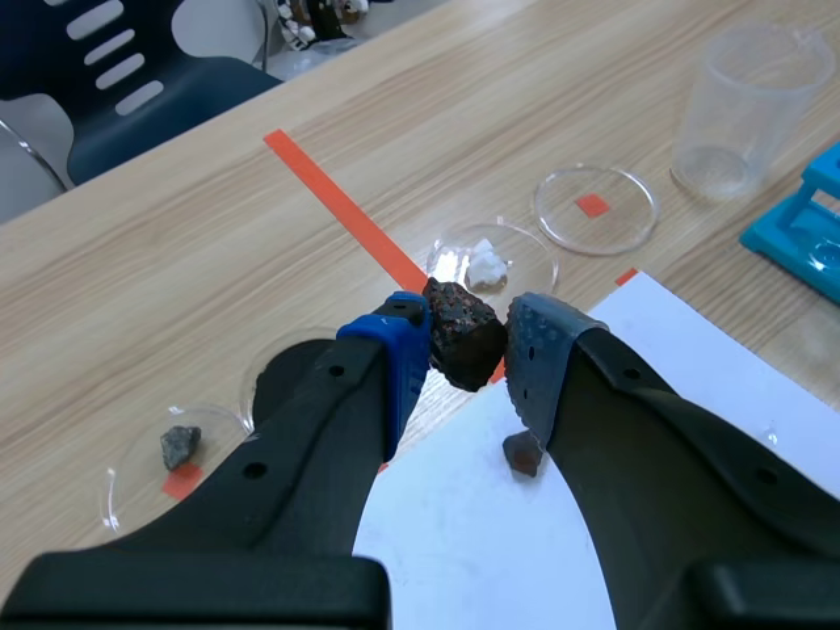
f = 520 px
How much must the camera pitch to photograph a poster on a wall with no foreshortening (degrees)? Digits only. 56
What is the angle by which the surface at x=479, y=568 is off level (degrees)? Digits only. 0
